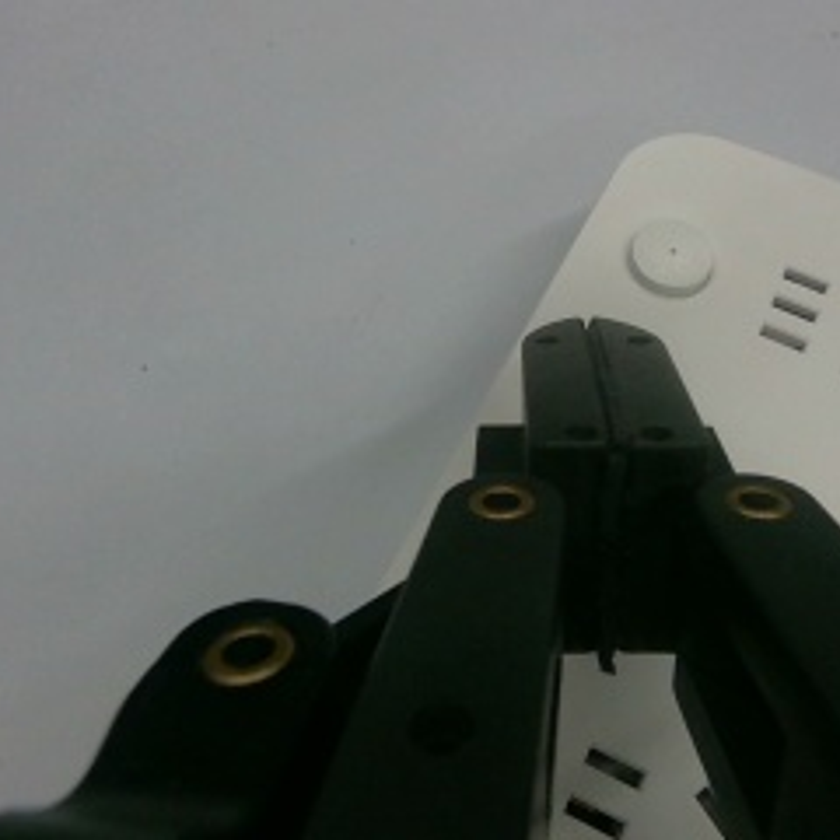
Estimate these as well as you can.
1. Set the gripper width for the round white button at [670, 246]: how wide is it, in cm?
That'd be about 1.4 centimeters.
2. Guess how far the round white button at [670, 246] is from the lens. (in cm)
Approximately 13.5 centimeters.
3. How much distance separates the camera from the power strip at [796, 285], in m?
It's 0.134 meters away.
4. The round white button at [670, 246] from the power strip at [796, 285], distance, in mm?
I get 23 millimeters.
